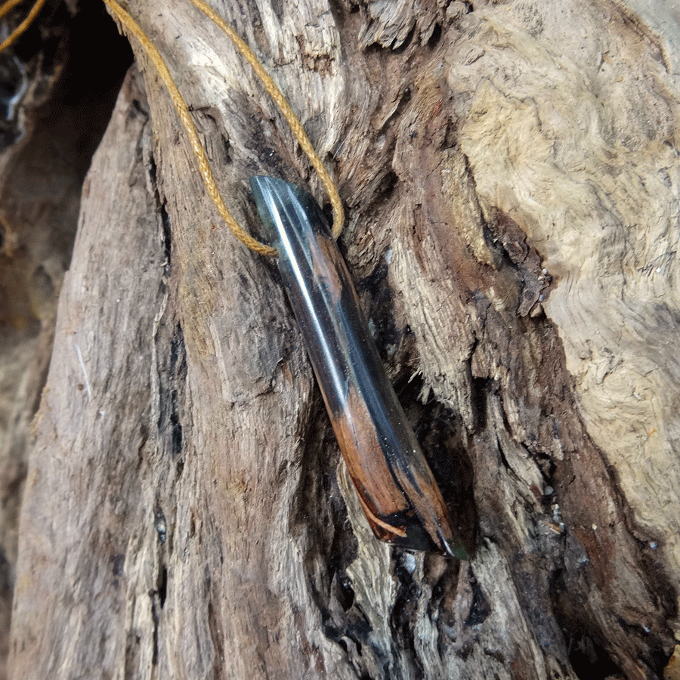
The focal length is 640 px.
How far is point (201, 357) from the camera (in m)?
0.086
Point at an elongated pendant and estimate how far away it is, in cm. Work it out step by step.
Position in the image: (353, 376)
Edges: (268, 177), (425, 548)
Span in the image = sqrt((425 - 268)^2 + (548 - 177)^2) = 403 px
True span ≈ 4.9 cm
Distance = focal length * true span / span in the image = 640 * 4.9 / 403 = 7.8 cm
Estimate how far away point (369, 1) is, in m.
0.088
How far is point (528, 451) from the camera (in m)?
0.078
